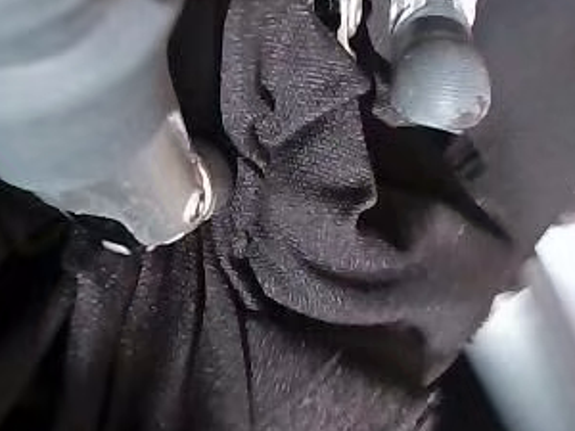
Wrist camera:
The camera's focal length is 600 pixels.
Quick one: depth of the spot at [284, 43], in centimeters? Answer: 10.1 centimeters.
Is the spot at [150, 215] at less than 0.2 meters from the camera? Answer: Yes.
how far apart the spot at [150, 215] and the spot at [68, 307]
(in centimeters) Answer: 3.3 centimeters.
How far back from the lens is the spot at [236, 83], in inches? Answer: 3.9 inches.
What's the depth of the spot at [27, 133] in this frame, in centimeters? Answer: 6.4 centimeters.
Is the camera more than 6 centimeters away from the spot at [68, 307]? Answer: Yes.
